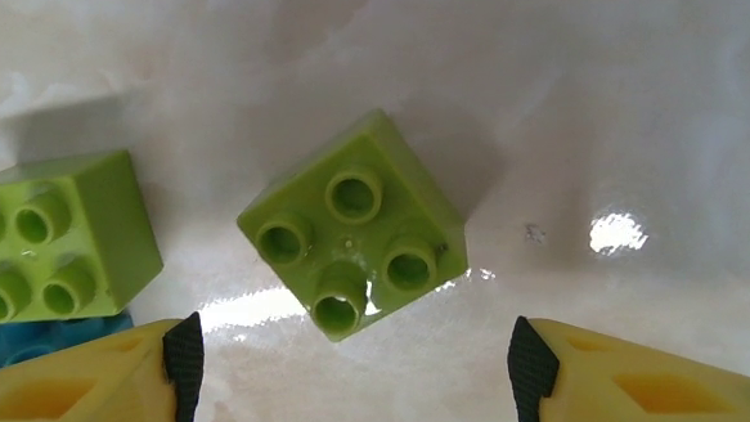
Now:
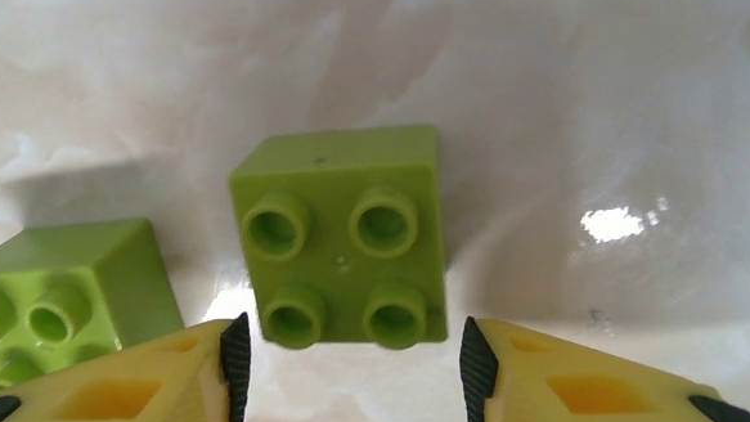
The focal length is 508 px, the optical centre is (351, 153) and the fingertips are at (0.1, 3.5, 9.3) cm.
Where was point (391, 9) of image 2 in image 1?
out of view
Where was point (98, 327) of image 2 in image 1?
[79, 238]
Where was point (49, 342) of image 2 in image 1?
[34, 249]
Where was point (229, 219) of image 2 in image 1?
[199, 147]
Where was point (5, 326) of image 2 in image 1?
out of view
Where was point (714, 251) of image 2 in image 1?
[637, 168]
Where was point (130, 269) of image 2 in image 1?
[109, 193]
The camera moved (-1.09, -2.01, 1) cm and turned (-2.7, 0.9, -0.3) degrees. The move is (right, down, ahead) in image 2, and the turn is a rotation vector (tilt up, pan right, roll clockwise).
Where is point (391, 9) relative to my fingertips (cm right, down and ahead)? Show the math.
In image 1: out of view, so can't triangulate
Depth ≈ 8.4 cm
Right of the camera = (x − centre x) × depth ÷ focal length = (391 − 351) × 8.4 ÷ 508 = 0.7 cm
Down from the camera = (y − centre y) × depth ÷ focal length = (9 − 153) × 8.4 ÷ 508 = -2.4 cm
Offset = (right, down, depth) − fingertips = (0.7, -2.4, 8.4) − (0.1, 3.5, 9.3) = (0.6, -5.9, -0.9) cm
If I closed now, would that point be between the fingertips? no
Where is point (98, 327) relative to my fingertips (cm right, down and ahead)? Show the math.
In image 1: (79, 238)
Lens distortion: small
With the camera's turn undone = (79, 238) rotated by (2.7, -0.9, 0.3) degrees = (70, 213)
Parallax in y = 213 − 327 = -114 px
Pixels from centre = 213 − 153 = 60 px
Depth = (focal length × move down − pixels from centre × move ahead) ÷ parallax = (508 × (-2.01) − 60 × 1) ÷ (-114) = (-1021.08 − 60) ÷ (-114) = -1081.08 ÷ (-114) = 9.5 cm
Right of the camera = (x − centre x) × depth ÷ focal length = (98 − 351) × 9.5 ÷ 508 = -4.7 cm
Down from the camera = (y − centre y) × depth ÷ focal length = (327 − 153) × 9.5 ÷ 508 = 3.3 cm
Offset = (right, down, depth) − fingertips = (-4.7, 3.3, 9.5) − (0.1, 3.5, 9.3) = (-4.8, -0.2, 0.2) cm
If I closed now, would that point be between the fingertips? maybe
